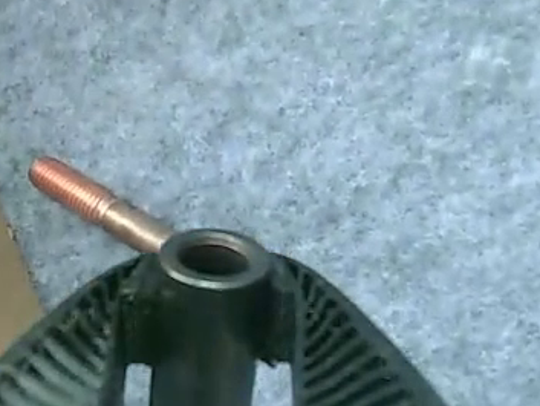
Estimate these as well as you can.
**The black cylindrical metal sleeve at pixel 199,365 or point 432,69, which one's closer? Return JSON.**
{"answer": "black cylindrical metal sleeve at pixel 199,365"}

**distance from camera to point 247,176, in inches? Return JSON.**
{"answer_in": 7.0}

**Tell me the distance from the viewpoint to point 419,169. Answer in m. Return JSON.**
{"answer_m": 0.163}

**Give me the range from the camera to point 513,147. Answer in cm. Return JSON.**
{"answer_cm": 15.7}

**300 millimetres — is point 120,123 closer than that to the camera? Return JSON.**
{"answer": true}

